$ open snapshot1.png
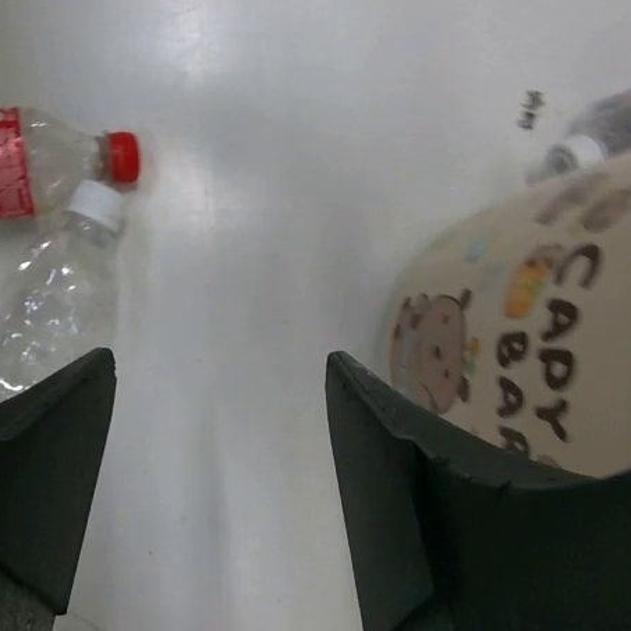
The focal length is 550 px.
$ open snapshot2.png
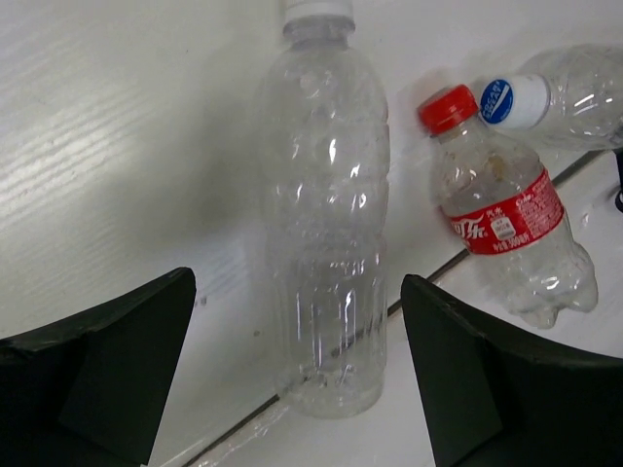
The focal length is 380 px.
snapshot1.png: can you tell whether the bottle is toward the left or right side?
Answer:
Left.
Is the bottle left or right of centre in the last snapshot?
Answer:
Right.
